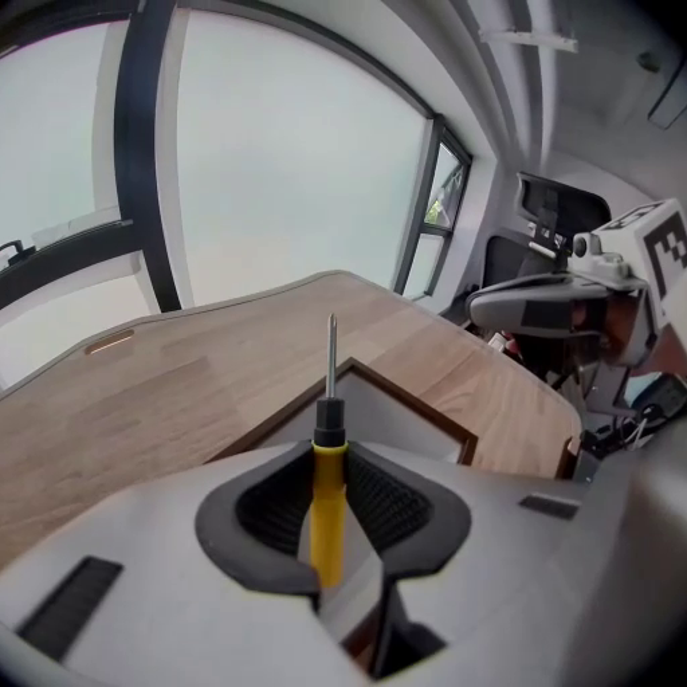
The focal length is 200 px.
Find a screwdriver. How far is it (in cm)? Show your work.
Location: (325, 470)
Endpoints: (312, 450), (345, 452)
Size in the image = √((345 - 312)² + (452 - 450)²) = 33 px
Real size ≈ 1.7 cm
Depth = focal length × real size / size in the image = 200 × 1.7 / 33 = 10.3 cm
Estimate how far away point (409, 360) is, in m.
0.34
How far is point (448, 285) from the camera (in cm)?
205.4
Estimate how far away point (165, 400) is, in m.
0.22
